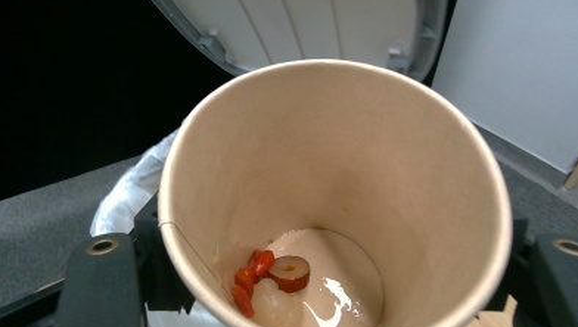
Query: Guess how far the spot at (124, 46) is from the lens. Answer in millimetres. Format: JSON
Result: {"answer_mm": 1046}
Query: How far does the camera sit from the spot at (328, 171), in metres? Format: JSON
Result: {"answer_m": 0.141}
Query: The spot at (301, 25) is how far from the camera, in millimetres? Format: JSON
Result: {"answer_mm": 225}
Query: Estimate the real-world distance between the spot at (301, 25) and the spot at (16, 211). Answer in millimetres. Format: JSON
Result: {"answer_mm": 1633}
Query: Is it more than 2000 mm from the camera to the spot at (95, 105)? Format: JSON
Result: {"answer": false}
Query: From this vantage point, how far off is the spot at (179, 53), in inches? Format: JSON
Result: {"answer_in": 45.1}
